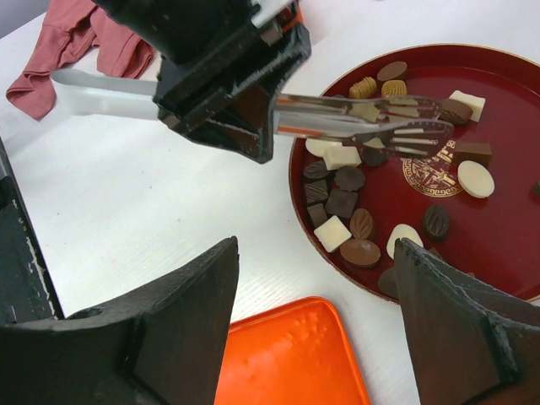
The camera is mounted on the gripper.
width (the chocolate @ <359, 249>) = 3 cm
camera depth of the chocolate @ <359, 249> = 33 cm
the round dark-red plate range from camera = 32 cm
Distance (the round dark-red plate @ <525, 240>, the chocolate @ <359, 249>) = 15 cm
